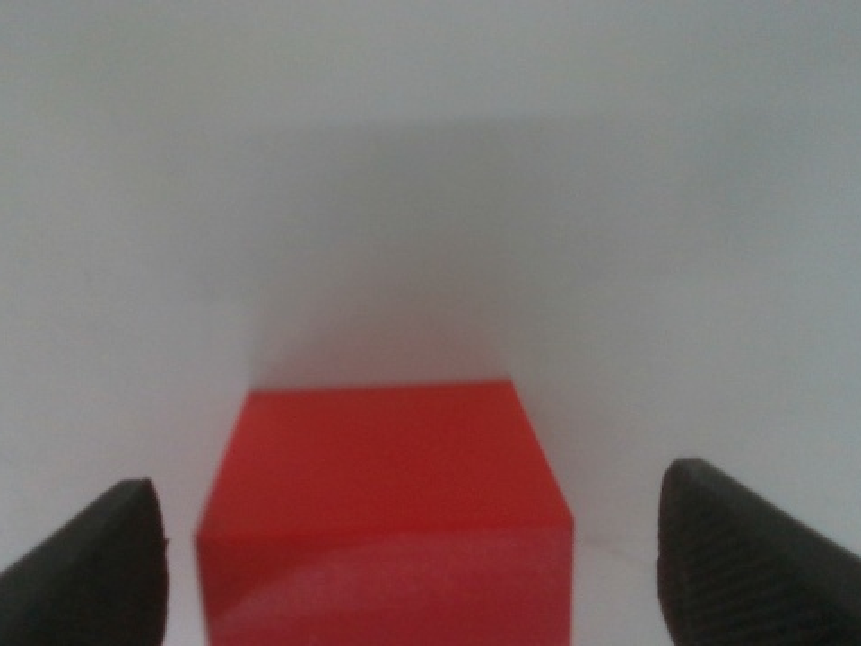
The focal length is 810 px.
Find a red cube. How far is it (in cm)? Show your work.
Position in the image: (382, 506)
Endpoints: (205, 512), (569, 512)
Size in pixels = 569 − 205 = 364 px
Real size ≈ 5.1 cm
Distance = focal length × real size / size in pixels = 810 × 5.1 / 364 = 11.3 cm
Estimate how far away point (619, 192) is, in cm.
14.8
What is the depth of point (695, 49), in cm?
14.2
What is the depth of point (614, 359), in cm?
15.6
